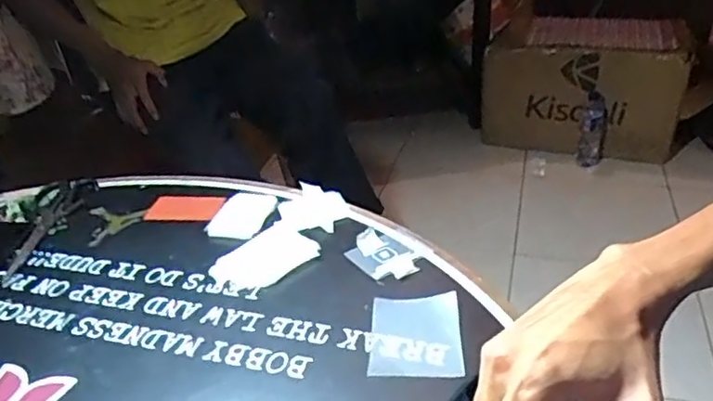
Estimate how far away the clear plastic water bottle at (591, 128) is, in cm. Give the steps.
Opposite edges: (594, 89), (586, 167)
True size ~ 23.1 cm
Size in the image = sqrt((594 - 586)**2 + (167 - 89)**2) = 78 px
Focal length ~ 630 px
Distance from the camera = focal length * true size / size in the image = 630 * 23.1 / 78 = 186.6 cm
